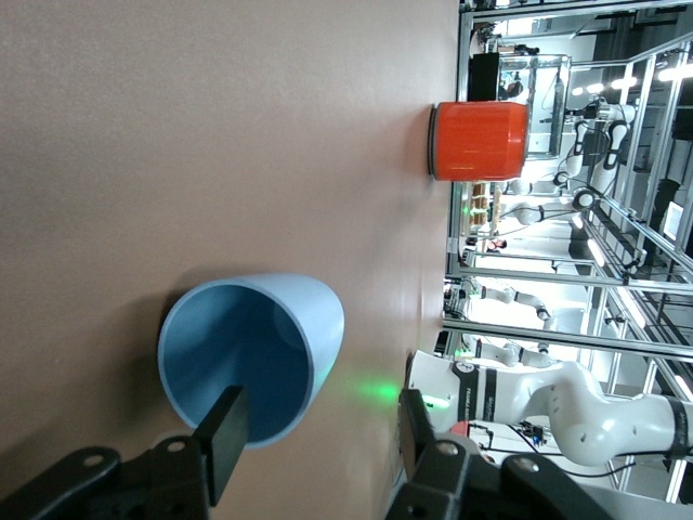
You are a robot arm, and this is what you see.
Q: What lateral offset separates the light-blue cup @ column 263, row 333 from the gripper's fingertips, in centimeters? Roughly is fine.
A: left by 5
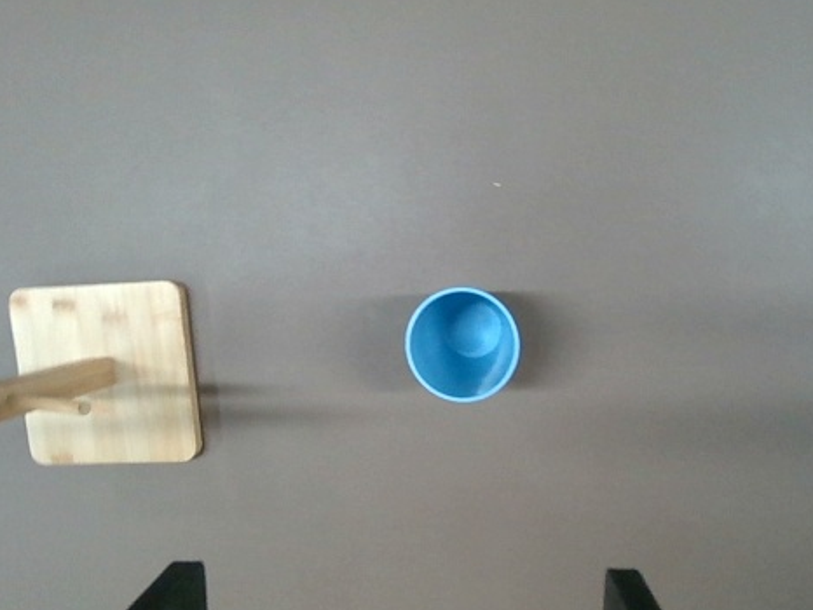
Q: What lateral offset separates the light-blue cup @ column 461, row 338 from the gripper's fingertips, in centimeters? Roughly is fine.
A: right by 2
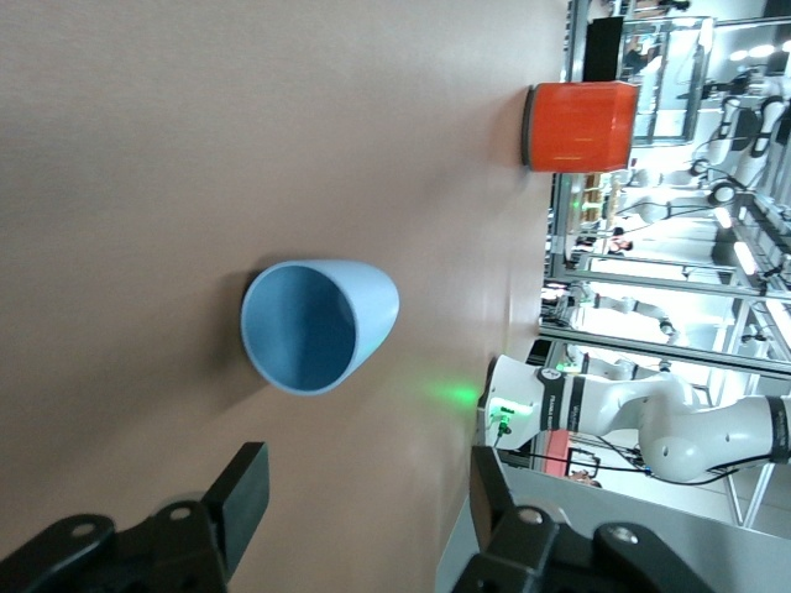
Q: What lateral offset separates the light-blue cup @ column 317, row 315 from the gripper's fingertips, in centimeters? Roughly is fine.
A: left by 5
